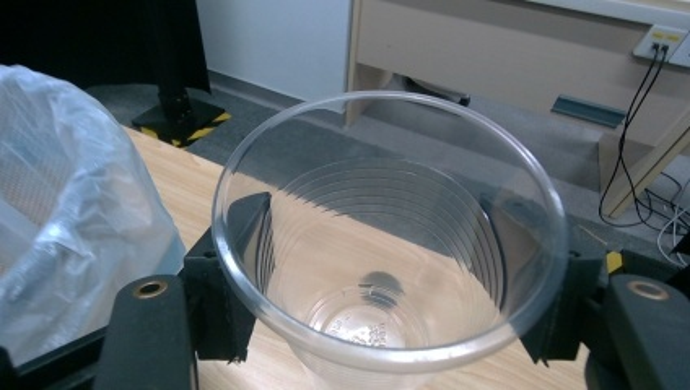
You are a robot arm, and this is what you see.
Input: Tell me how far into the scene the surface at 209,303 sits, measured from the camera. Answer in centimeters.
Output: 7
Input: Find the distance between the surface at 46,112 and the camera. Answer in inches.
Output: 7
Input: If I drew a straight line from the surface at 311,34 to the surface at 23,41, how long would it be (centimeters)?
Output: 109
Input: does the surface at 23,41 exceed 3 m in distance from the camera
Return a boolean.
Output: false
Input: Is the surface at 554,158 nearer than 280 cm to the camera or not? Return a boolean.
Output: true
